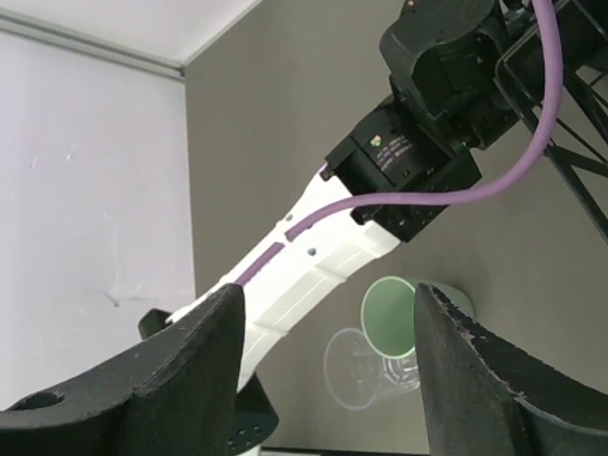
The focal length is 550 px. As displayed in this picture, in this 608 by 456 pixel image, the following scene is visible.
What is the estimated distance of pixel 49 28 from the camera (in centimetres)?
98.3

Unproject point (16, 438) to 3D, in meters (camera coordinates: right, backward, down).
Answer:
(-0.022, -0.045, 0.016)

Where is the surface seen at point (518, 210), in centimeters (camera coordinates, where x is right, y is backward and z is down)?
(21.6, -54.1, -1.8)

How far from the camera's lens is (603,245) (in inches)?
18.74

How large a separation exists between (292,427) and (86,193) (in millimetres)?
540

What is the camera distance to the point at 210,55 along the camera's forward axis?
1.043m

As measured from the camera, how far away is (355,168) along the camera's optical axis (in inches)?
14.69

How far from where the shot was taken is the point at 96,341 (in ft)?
3.104

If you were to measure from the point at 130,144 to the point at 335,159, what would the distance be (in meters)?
0.772

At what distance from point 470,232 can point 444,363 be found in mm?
498

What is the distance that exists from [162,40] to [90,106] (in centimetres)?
18.3

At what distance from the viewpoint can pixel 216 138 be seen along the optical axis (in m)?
0.999

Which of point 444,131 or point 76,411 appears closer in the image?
point 76,411

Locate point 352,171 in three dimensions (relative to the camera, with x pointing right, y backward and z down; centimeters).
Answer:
(3.3, -37.5, -3.9)

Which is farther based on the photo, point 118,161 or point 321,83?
point 118,161

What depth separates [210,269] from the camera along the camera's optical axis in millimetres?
974

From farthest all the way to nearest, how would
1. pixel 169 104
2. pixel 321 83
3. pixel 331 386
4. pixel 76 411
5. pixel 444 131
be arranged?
pixel 169 104, pixel 321 83, pixel 331 386, pixel 444 131, pixel 76 411

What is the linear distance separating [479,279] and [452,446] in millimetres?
496

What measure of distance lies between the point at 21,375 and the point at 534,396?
93.5 centimetres

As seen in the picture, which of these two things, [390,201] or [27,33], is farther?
[27,33]

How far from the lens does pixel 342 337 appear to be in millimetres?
711

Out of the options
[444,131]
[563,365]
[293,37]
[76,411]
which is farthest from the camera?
[293,37]

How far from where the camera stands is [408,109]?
34.4 cm
